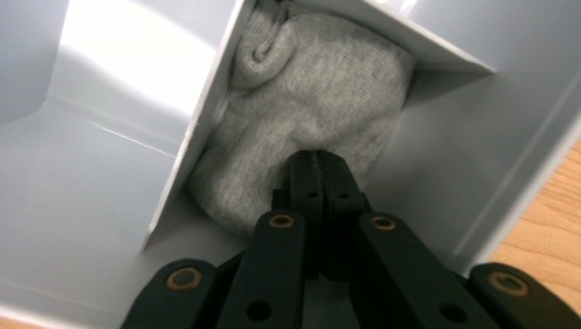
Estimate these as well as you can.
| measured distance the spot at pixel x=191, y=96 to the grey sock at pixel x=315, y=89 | 56 mm |
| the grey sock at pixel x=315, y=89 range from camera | 88 mm |
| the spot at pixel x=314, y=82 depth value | 87 mm |
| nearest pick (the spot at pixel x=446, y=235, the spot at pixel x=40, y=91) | the spot at pixel x=446, y=235 |
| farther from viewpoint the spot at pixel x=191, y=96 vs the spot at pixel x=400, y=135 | the spot at pixel x=191, y=96 |
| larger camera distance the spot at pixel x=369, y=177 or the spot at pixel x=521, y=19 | the spot at pixel x=369, y=177 |
